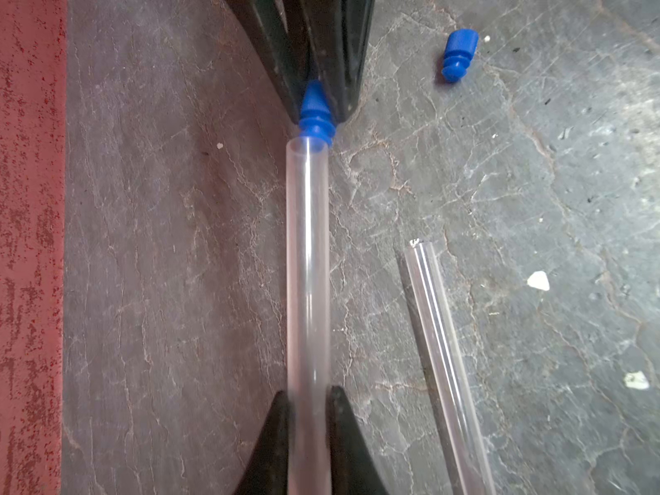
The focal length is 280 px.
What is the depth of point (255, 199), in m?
0.221
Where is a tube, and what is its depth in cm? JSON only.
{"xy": [470, 456], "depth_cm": 13.9}
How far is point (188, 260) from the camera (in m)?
0.250
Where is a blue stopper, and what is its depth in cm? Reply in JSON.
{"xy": [461, 43], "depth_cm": 14.8}
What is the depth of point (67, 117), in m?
0.392
